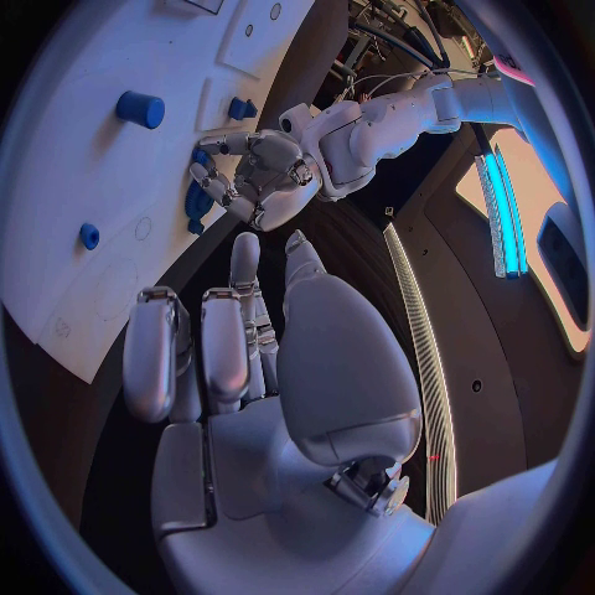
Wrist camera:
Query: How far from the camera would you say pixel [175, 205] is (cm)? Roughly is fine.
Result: 18
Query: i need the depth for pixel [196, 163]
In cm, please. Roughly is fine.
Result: 16
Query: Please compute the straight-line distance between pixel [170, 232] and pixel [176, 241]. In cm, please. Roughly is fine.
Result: 3
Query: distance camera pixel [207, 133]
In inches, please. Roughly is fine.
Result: 6
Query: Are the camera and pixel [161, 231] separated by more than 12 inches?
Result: No
